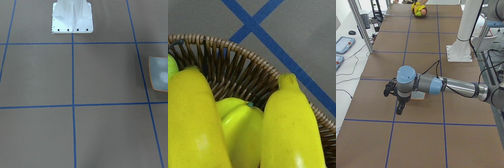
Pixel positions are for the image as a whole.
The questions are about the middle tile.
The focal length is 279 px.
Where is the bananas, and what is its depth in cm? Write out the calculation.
Position in the image: (289, 143)
Endpoints: (261, 134), (319, 134)
Size in the image = 319 - 261 = 58 px
Actual size ≈ 3.2 cm
Distance = focal length * actual size / size in the image = 279 * 3.2 / 58 = 15.4 cm
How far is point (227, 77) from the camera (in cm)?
25.7
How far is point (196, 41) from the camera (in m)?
0.234
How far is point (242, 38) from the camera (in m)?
0.276
